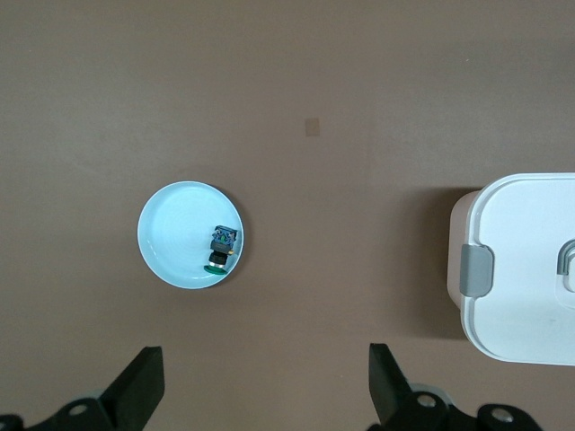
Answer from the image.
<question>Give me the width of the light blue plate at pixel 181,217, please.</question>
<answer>18.3 cm</answer>
